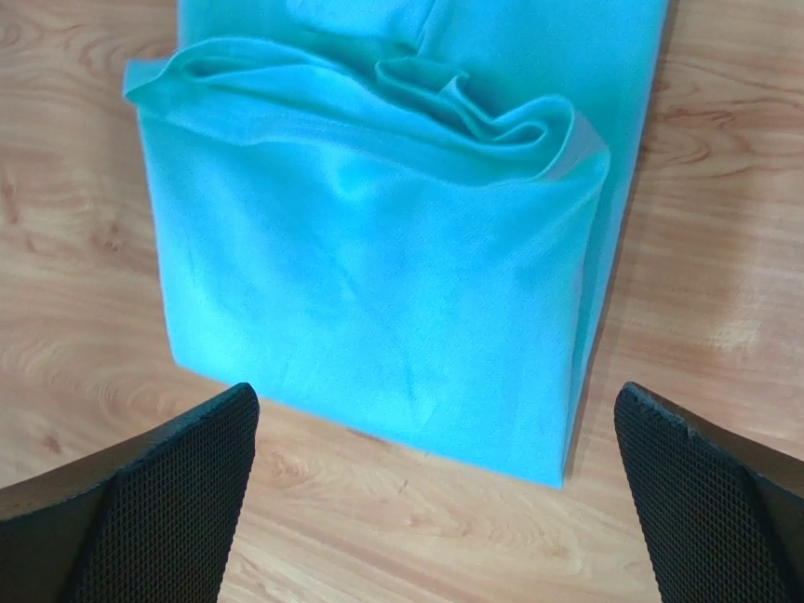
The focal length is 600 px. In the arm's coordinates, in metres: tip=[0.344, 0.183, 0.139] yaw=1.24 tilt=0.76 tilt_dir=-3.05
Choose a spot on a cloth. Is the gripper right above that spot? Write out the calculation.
Cloth: at (389, 127)
Going straight down, the gripper lands at: (537, 311)
Error right in the image ≈ -0.052 m
Error up in the image ≈ 0.072 m
Image right, in the arm's axes = (cos(yaw), sin(yaw)) = (cos(1.24), sin(1.24)) = (0.325, 0.946)
Image up, in the arm's axes = (-sin(yaw), cos(yaw)) = (-0.946, 0.325)
Move = error right × image right + error up × image up = -0.052 × (0.325, 0.946) + 0.072 × (-0.946, 0.325) = (-0.085, -0.026) m
Goal = tip + move = (0.344, 0.183) + (-0.085, -0.026) = (0.259, 0.157) m
Length of the move = √((-0.085)² + (-0.026)²) = 0.089 m
Lined up (within 0.02 m)? 0.089 ≥ 0.02, so no
